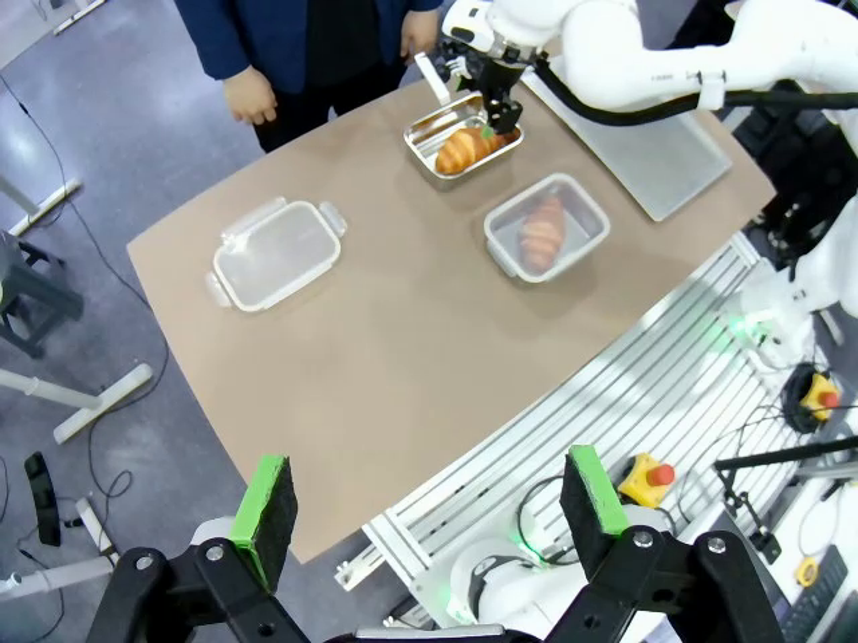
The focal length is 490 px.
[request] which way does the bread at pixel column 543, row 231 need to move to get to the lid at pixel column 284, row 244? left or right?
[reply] Left.
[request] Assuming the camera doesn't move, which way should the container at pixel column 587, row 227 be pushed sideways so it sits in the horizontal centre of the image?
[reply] Left.
